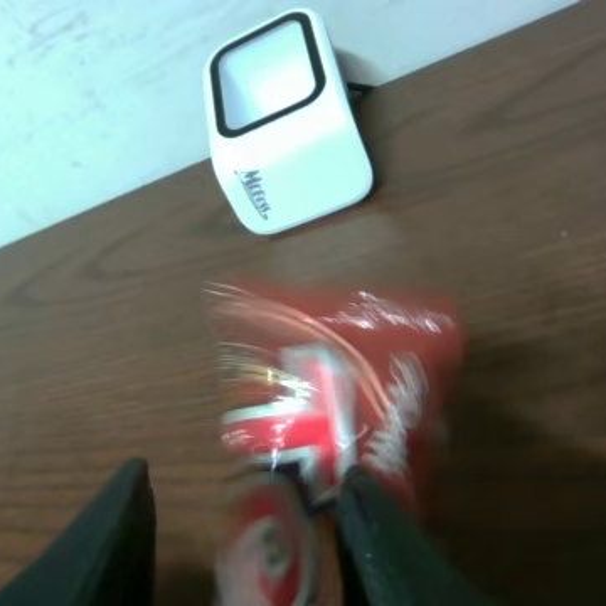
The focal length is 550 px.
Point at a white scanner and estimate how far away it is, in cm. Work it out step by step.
Location: (293, 170)
Edge pixels: (211, 146), (347, 100)
Apparent span = √((347 - 211)² + (146 - 100)²) = 144 px
True span ≈ 8.1 cm
Distance from the camera = focal length × true span / apparent span = 550 × 8.1 / 144 = 30.9 cm
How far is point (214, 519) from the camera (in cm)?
22.9
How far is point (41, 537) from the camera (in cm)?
26.7
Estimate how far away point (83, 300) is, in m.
0.400
